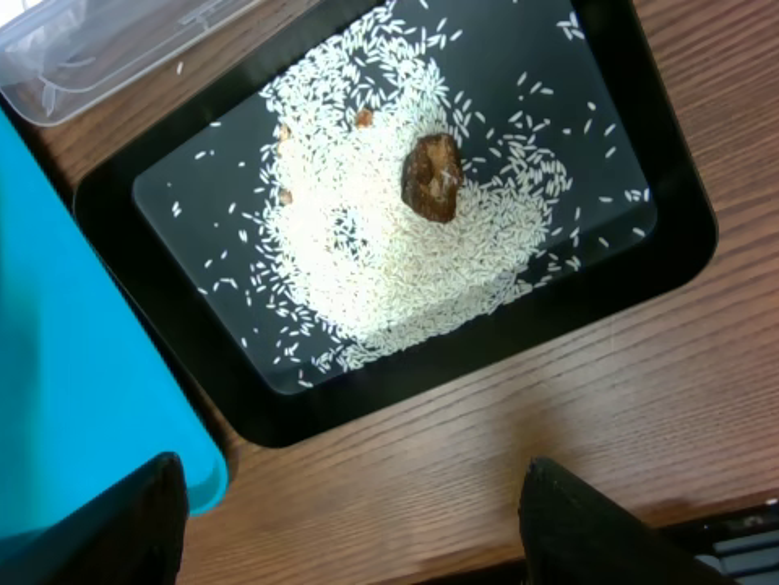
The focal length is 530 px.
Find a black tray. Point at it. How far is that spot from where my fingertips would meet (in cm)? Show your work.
Where the fingertips would meet: pixel (349, 484), depth ≈ 9.5 cm
Black tray: pixel (656, 244), depth ≈ 26.7 cm
Ahead = object depth - fingertip depth = 26.7 - 9.5 = 17.2 cm
Right of the fingertips ≈ 15.6 cm
Down from the fingertips ≈ -5.8 cm
Distance = sqrt(ahead^2 + right^2 + down^2) = sqrt(17.2^2 + 15.6^2 + (-5.8)^2) = 23.9 cm
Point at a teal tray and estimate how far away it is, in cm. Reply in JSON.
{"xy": [17, 374], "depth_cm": 37.6}
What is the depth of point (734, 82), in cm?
23.9
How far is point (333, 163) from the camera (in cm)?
27.9
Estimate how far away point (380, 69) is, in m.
0.26
